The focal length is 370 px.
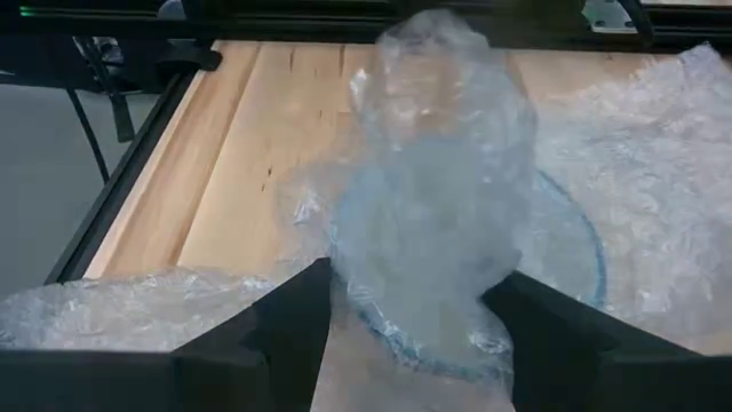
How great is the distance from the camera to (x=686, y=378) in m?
0.044

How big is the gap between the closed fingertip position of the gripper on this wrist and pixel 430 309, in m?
0.014

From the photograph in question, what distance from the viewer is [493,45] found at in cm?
38.2

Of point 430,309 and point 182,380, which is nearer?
point 182,380

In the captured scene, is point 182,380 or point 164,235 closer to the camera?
point 182,380

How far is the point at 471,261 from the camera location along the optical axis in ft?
0.361

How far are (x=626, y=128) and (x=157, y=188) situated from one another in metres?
0.367

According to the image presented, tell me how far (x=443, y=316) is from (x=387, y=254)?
0.079 ft

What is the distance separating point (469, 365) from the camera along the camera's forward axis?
0.297 ft

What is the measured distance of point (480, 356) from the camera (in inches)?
3.60

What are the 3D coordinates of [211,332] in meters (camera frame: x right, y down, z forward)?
(-0.027, 0.021, 0.063)

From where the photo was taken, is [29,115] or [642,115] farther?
[29,115]

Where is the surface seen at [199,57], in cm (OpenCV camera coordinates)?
(-16.2, -14.4, 35.3)

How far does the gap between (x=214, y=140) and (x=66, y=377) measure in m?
0.283

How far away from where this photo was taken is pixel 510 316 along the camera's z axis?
8.4cm

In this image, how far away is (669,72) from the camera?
33.3cm

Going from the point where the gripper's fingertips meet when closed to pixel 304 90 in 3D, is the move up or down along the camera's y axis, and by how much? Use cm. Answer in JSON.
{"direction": "up", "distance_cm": 12.4}

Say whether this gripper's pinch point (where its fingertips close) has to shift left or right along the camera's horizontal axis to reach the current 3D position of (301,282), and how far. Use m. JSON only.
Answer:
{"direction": "left", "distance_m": 0.026}

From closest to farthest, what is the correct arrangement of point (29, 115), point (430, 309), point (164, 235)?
1. point (430, 309)
2. point (164, 235)
3. point (29, 115)

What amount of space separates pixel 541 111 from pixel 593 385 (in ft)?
0.972

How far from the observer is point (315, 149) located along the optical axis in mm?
286

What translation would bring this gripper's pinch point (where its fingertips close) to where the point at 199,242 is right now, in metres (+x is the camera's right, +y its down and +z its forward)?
(-0.118, 0.003, 0.125)

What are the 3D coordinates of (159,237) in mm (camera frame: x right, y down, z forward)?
(-134, 19, 236)

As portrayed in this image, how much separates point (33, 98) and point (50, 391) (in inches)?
82.19

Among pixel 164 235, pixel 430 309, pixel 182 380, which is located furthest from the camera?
pixel 164 235

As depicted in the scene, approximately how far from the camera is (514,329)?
0.083 m

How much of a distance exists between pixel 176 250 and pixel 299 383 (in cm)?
19.1
